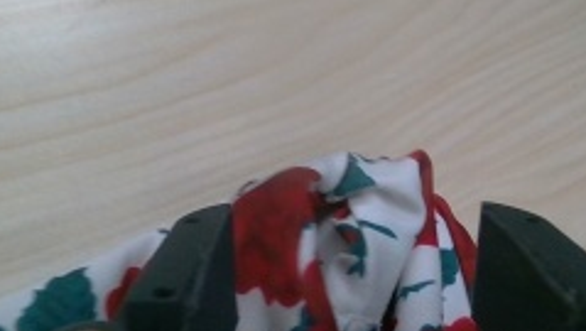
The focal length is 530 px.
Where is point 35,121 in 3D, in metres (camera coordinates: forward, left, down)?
(0.172, 0.082, -0.014)

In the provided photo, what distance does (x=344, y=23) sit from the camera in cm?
24.7

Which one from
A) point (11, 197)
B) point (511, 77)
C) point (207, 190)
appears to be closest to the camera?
point (11, 197)

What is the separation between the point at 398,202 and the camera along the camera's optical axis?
0.146m

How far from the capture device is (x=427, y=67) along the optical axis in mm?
250

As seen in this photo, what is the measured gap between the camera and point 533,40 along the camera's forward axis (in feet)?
0.961

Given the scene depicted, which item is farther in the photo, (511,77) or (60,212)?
(511,77)

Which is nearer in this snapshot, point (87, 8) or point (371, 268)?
point (371, 268)

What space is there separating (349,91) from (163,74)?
7.6 centimetres

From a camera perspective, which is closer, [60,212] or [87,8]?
[60,212]

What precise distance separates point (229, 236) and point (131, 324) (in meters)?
0.030

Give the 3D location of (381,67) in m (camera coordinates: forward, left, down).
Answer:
(0.239, -0.039, -0.043)

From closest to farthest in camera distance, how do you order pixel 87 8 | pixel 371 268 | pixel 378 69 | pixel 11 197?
pixel 371 268 → pixel 11 197 → pixel 87 8 → pixel 378 69

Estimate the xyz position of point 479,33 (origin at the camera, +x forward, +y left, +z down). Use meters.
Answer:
(0.278, -0.096, -0.068)

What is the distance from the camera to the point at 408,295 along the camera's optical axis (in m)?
0.136

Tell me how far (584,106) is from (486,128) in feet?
0.243

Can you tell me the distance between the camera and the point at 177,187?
0.174m

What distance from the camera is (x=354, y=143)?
0.209 meters

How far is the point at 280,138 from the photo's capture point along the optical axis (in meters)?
0.199

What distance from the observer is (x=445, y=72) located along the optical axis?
0.252 metres

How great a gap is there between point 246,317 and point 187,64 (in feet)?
0.402

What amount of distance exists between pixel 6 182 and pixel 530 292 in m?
0.145

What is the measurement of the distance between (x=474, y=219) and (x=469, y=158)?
30 millimetres
